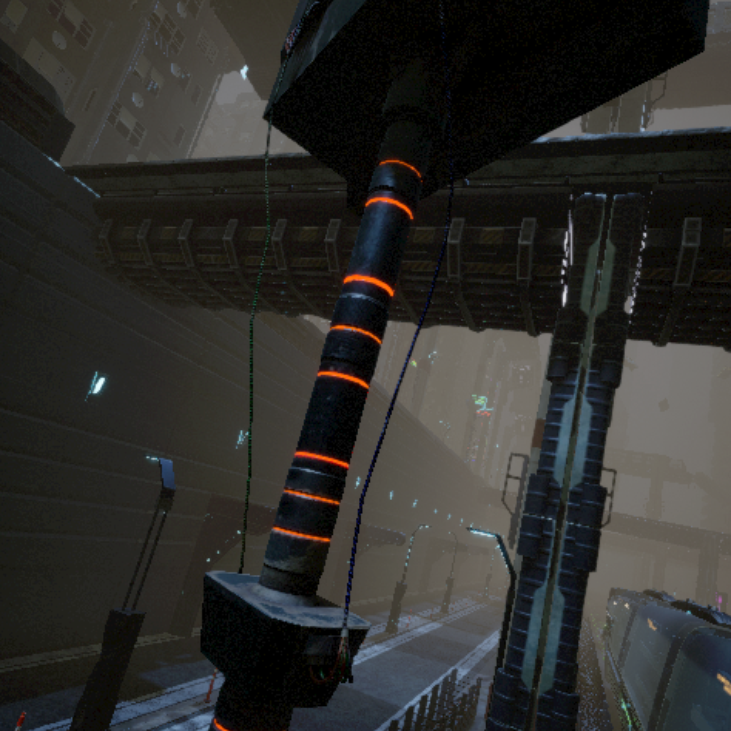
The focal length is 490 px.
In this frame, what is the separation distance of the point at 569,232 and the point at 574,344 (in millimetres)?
2349

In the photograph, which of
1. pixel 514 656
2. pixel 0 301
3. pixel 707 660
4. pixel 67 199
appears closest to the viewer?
pixel 514 656

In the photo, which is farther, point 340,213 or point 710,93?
point 710,93

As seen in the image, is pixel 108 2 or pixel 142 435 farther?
pixel 108 2

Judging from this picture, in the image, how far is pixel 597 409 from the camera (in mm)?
7673

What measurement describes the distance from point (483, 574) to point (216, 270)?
223 ft

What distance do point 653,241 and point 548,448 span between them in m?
3.85

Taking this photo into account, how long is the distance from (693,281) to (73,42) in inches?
1124

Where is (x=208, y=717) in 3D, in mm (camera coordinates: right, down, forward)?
(-3729, 8517, 11634)

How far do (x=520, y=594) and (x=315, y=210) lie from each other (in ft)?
28.0

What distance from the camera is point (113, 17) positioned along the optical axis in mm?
26741

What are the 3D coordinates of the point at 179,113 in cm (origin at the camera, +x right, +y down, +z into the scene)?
(-1038, -1421, 3056)

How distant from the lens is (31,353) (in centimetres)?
1313

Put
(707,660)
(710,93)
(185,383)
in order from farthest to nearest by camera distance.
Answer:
(710,93)
(185,383)
(707,660)

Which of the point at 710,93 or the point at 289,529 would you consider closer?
the point at 289,529

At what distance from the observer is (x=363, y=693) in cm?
1519

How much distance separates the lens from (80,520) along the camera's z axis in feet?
46.8

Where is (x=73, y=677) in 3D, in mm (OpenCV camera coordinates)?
(-7231, 7841, 12456)

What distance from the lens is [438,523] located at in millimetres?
47142

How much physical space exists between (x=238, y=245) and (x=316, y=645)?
438 inches

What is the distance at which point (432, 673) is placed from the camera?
18.9 metres

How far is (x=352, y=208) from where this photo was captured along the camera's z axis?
4198 mm

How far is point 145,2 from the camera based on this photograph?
2648 centimetres
